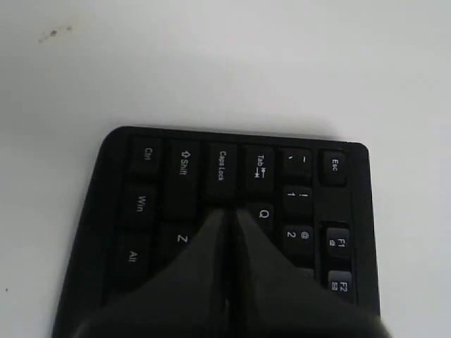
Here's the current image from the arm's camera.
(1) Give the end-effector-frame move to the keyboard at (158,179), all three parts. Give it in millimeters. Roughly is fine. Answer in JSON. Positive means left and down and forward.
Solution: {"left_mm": 34, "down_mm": -2, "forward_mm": 57}
